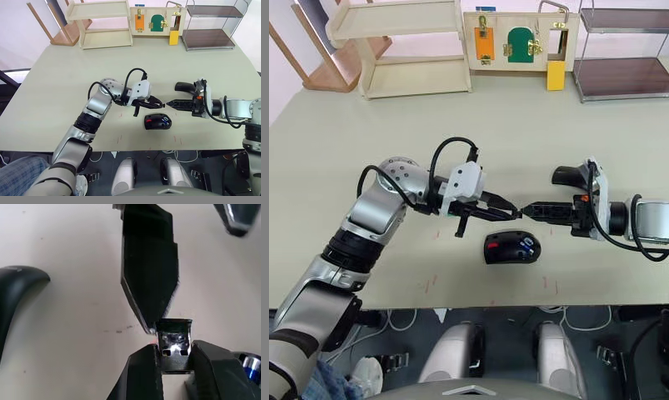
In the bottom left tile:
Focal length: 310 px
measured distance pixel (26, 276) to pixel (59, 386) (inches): 4
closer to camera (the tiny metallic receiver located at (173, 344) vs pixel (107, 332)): tiny metallic receiver located at (173, 344)
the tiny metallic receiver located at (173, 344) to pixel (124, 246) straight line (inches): 2
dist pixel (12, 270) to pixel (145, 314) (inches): 7
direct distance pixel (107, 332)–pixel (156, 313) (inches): 4
